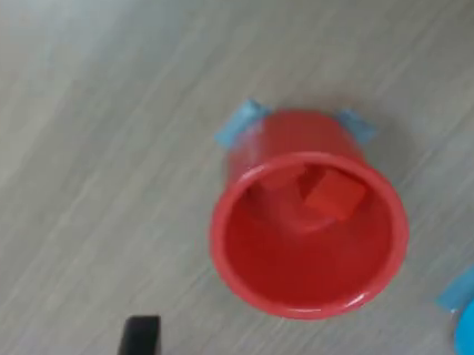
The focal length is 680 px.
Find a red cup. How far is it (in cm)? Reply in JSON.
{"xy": [309, 231], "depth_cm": 40.5}
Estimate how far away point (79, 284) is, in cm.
43.2
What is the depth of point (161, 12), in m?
0.360
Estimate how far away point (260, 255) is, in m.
0.370
